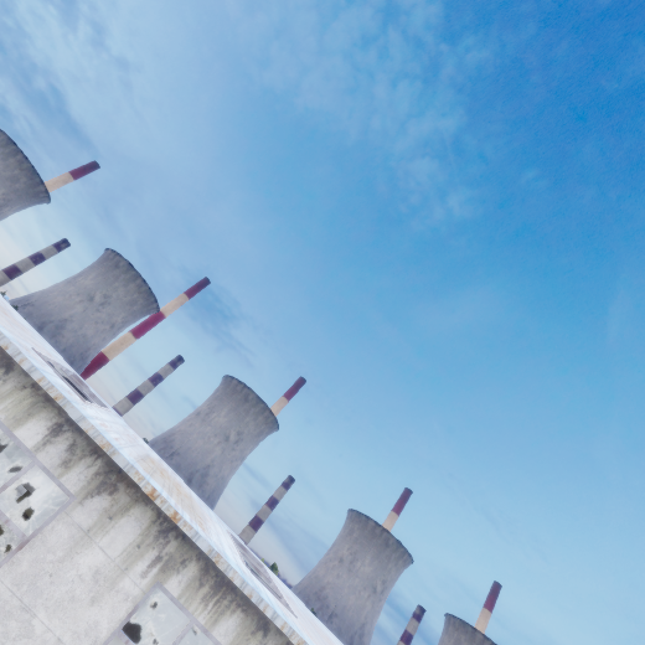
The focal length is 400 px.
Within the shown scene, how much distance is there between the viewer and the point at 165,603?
21.3m

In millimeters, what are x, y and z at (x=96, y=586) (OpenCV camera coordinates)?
(-4534, 5255, 7896)

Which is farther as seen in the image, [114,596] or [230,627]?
[230,627]

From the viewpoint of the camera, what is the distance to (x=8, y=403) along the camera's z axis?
825 centimetres

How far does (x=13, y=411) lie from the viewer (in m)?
8.25

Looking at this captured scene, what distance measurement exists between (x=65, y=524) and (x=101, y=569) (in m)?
1.18

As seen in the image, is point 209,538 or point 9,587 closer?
point 9,587

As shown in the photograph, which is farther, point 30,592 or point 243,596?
point 243,596

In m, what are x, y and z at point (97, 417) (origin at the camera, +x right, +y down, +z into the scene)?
(-5.77, 2.42, 10.03)

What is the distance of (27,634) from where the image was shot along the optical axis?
7285mm

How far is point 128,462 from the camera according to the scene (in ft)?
27.7

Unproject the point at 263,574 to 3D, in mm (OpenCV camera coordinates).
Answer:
(-1988, 8355, 13223)

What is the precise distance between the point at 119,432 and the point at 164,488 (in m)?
2.79

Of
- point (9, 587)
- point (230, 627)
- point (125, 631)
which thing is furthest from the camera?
point (125, 631)

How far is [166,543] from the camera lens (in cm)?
860

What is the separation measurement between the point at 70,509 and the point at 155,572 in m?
2.21

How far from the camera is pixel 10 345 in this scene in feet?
27.1

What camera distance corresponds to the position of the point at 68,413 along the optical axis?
27.2 ft

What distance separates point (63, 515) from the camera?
8042 millimetres

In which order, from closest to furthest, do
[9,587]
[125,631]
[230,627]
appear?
[9,587], [230,627], [125,631]

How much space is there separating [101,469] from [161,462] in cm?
713

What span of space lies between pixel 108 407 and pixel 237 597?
30.7ft

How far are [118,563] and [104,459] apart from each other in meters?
2.10
